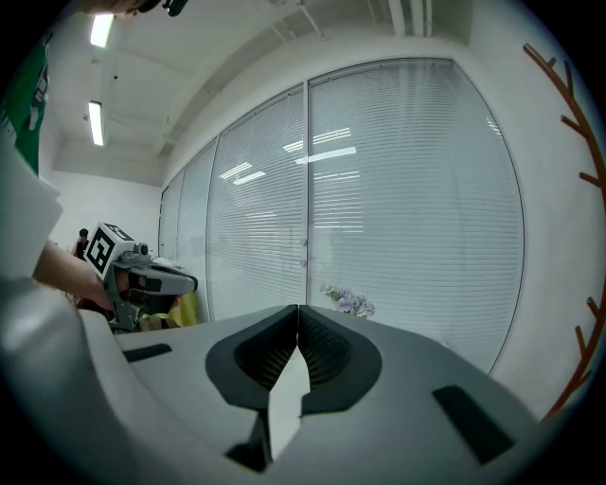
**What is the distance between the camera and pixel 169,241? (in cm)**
206.2 centimetres

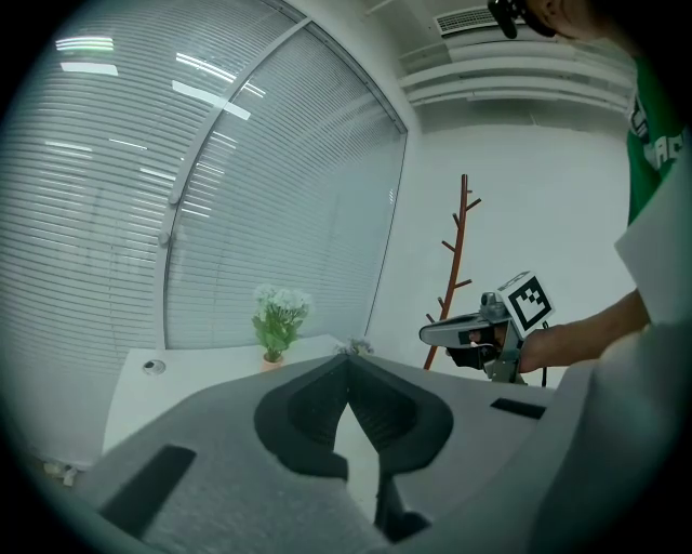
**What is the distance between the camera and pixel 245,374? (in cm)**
38.0 centimetres

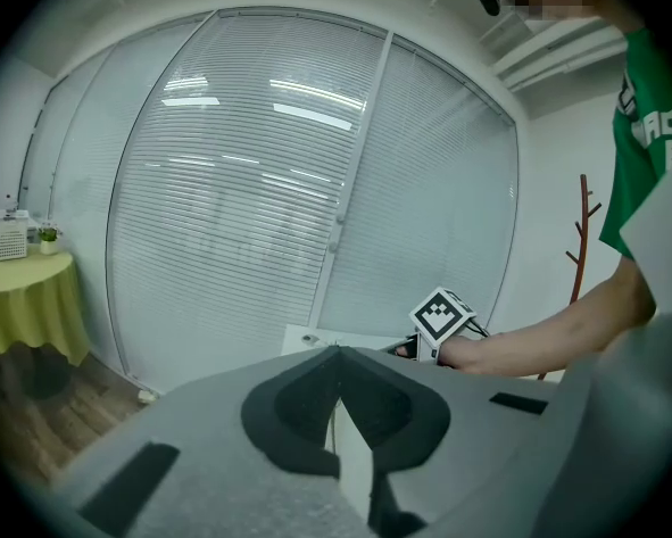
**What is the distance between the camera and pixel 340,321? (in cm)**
69.0 centimetres

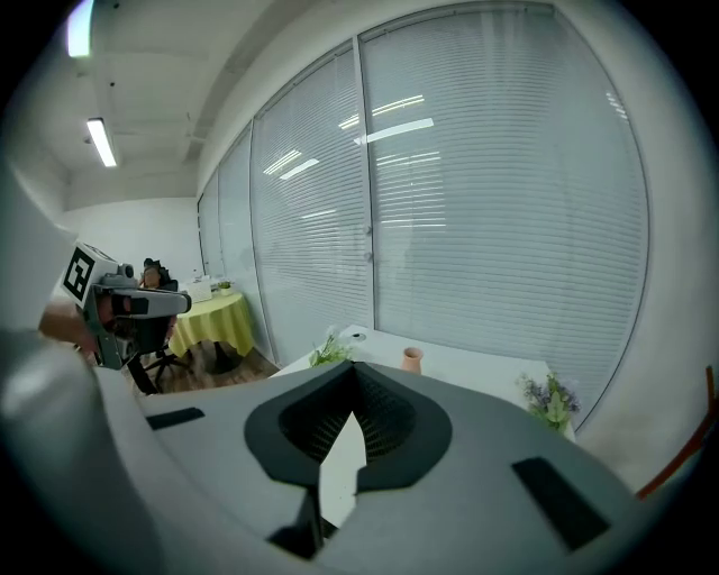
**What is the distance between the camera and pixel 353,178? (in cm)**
65.4 centimetres

